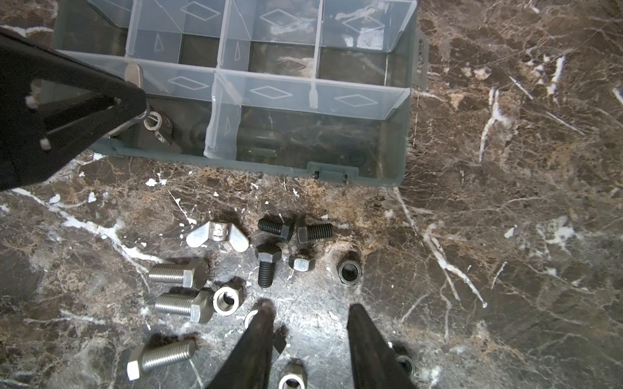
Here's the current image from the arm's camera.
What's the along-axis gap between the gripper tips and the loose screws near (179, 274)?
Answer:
~83 mm
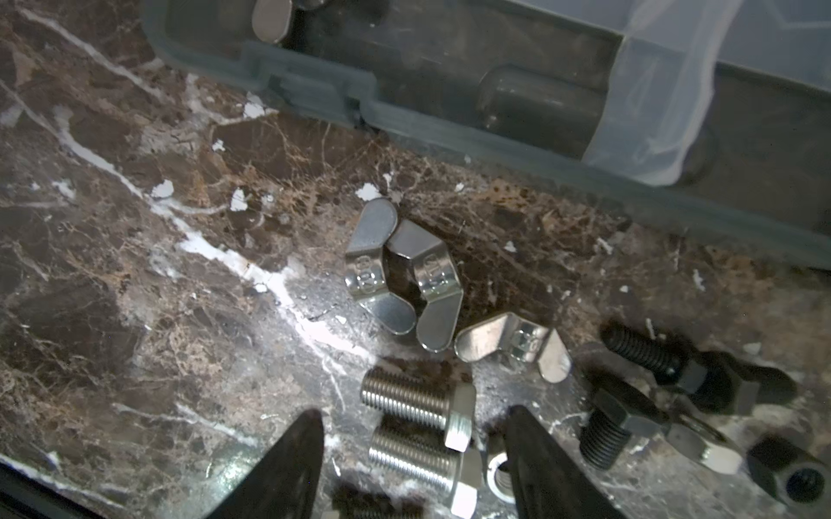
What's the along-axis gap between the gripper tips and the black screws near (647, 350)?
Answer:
~28 mm
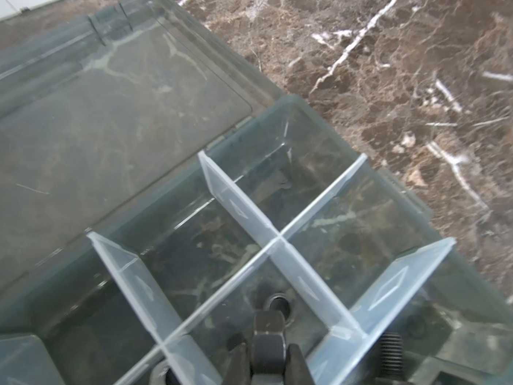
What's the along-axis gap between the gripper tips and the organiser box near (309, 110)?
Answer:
~116 mm
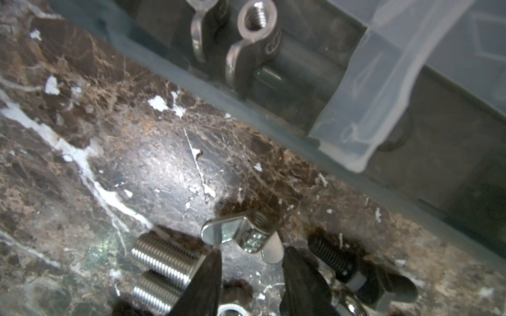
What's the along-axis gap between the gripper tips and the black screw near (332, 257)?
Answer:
~6 mm
